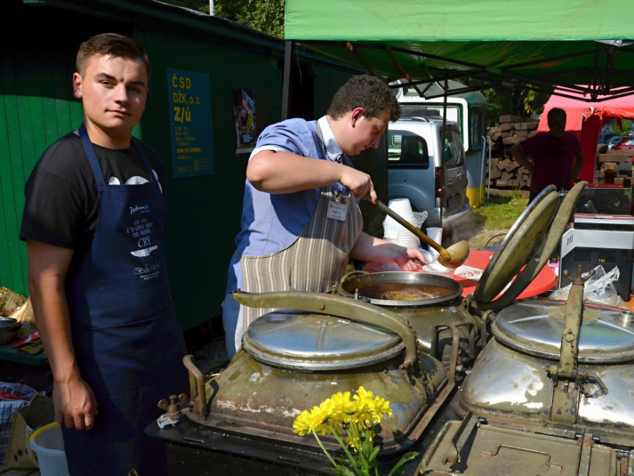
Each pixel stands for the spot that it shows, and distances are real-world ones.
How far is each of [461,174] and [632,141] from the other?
20.3 meters

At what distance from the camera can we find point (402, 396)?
131cm

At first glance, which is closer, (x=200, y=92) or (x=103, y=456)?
(x=103, y=456)

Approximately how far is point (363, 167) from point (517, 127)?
9057 millimetres

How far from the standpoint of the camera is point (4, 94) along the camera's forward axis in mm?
4439

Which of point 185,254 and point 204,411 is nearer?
point 204,411

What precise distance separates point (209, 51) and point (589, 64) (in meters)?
4.03

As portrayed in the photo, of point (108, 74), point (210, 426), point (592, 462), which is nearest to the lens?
point (592, 462)

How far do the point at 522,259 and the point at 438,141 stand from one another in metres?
7.32

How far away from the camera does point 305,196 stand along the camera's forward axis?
7.01 ft

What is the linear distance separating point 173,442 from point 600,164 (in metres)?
14.9

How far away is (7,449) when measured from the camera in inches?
124

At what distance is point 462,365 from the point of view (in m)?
1.66

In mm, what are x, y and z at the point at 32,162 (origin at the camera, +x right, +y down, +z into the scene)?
(-2286, -607, 4467)

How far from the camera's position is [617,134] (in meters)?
26.3

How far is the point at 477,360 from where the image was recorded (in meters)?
1.56

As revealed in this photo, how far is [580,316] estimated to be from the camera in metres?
1.41

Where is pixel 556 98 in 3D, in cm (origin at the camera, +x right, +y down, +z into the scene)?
(485, -283, 1131)

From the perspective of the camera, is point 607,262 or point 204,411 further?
point 607,262

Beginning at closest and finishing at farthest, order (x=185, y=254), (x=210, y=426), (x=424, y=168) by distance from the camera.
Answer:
(x=210, y=426)
(x=185, y=254)
(x=424, y=168)

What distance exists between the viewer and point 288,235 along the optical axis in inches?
84.4

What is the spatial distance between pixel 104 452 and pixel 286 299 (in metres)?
0.85

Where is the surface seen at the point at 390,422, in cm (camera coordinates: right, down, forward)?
(17, 41, 125)
